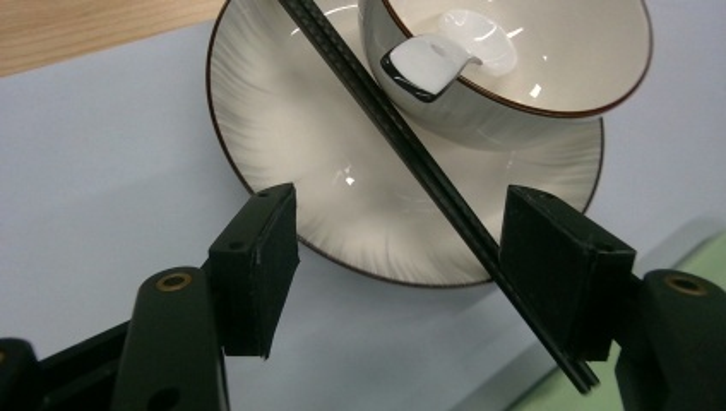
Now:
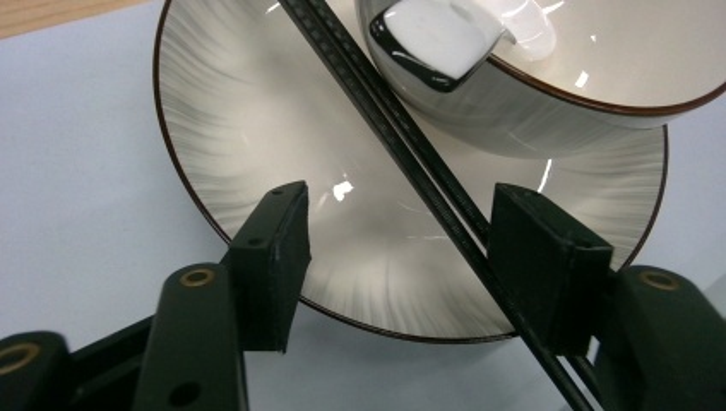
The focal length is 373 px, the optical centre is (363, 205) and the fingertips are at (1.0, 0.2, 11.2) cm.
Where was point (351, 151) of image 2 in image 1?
[355, 146]
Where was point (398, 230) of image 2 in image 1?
[395, 207]
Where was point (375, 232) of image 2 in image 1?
[377, 209]
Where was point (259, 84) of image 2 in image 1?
[281, 94]
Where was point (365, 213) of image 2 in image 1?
[368, 194]
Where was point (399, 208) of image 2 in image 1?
[395, 190]
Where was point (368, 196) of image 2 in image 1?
[370, 182]
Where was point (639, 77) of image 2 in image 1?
[579, 86]
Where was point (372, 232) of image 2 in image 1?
[374, 209]
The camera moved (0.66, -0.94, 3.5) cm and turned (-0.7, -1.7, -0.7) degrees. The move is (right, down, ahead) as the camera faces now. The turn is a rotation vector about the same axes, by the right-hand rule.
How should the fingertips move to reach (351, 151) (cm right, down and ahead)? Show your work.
Match in image 1: (355, 146)
Lens distortion: small
Corrected for the turn = (355, 146) rotated by (0.7, 1.7, 0.7) degrees = (367, 141)
Disparity in x = 367 - 351 = 16 px
Pixels from centre = 367 - 363 = 4 px
Depth = (focal length · move right - pixels from centre · move ahead) / disparity = (373 · 0.66 - 4 · 3.5) / 16 = (246.18 - 14) / 16 = 232.18 / 16 = 14.5 cm
Right of the camera = (x - centre x) · depth / focal length = (351 - 363) · 14.5 / 373 = -0.5 cm
Down from the camera = (y - centre y) · depth / focal length = (151 - 205) · 14.5 / 373 = -2.1 cm
Offset = (right, down, depth) - fingertips = (-0.5, -2.1, 14.5) - (1.0, 0.2, 11.2) = (-1.5, -2.3, 3.3) cm
If I closed now, would that point be between the fingertips? no
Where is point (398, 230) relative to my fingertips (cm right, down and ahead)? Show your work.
Match in image 1: (395, 207)
Lens distortion: small
Corrected for the turn = (395, 207) rotated by (0.7, 1.7, 0.7) degrees = (406, 203)
Disparity in y = 203 - 230 = -27 px
Pixels from centre = 203 - 205 = -2 px
Depth = (focal length · move down - pixels from centre · move ahead) / disparity = (373 · (-0.94) - (-2) · 3.5) / (-27) = (-350.62 - (-7)) / (-27) = -343.62 / (-27) = 12.7 cm
Right of the camera = (x - centre x) · depth / focal length = (398 - 363) · 12.7 / 373 = 1.2 cm
Down from the camera = (y - centre y) · depth / focal length = (230 - 205) · 12.7 / 373 = 0.9 cm
Offset = (right, down, depth) - fingertips = (1.2, 0.9, 12.7) - (1.0, 0.2, 11.2) = (0.2, 0.7, 1.5) cm
If I closed now, would that point be between the fingertips? maybe
